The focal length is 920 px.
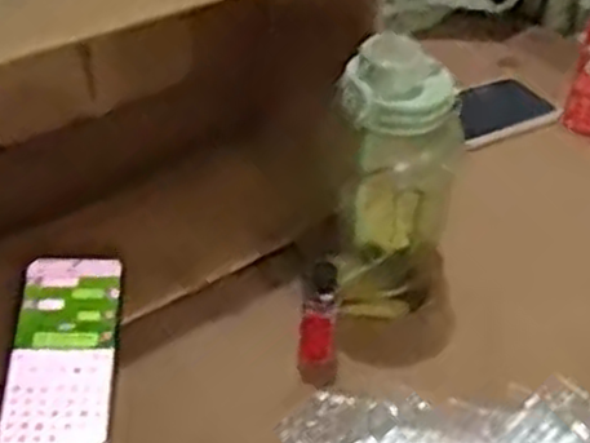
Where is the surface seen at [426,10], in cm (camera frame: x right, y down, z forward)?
(15.5, -24.8, 107.8)

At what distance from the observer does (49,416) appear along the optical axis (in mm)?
616

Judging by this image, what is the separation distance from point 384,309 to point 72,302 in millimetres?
234

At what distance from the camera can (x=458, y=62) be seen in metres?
1.022

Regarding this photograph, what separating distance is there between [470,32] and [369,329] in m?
0.512

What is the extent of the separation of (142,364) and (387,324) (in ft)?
0.611

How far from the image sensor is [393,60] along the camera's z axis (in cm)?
62.7

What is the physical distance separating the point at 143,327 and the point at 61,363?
0.254ft

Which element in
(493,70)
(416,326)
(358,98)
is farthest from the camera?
(493,70)

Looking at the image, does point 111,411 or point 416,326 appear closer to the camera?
point 111,411

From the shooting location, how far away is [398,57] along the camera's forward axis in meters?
0.628

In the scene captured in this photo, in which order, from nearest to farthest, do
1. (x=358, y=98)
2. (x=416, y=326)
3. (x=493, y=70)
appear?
(x=358, y=98)
(x=416, y=326)
(x=493, y=70)

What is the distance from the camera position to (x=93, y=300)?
0.678m

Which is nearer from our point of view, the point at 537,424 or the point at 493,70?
the point at 537,424

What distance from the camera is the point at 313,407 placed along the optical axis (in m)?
0.657

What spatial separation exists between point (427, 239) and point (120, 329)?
0.242m

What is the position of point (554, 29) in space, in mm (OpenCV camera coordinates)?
(323, -240, 1151)

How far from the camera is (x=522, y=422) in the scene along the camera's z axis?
63.0 cm

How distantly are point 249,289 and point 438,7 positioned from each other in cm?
51.1

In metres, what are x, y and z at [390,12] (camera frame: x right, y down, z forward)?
(0.112, -0.245, 1.073)

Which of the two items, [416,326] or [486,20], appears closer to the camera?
[416,326]

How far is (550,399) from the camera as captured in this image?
2.127 feet

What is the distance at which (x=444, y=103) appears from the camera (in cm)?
63.1
